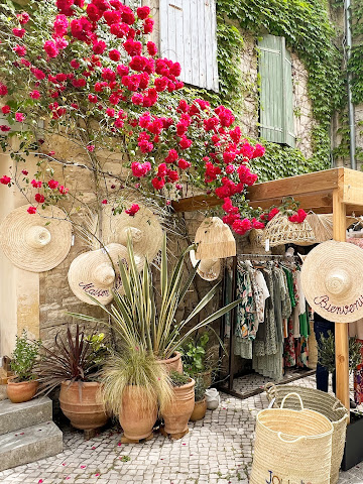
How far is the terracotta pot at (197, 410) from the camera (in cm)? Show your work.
Edges: (203, 398), (196, 421)
Actual size ≈ 23.1 cm
Size in pixels = √((203 − 196)² + (421 − 398)²) = 24 px
Focal length ≈ 420 px
Depth = focal length × actual size / size in pixels = 420 × 23.1 / 24 = 404.2 cm
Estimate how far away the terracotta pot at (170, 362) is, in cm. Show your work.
Edges: (160, 361), (182, 361)
Actual size ≈ 19.0 cm
Size in pixels = 182 − 160 = 22 px
Depth = focal length × actual size / size in pixels = 420 × 19.0 / 22 = 362.7 cm
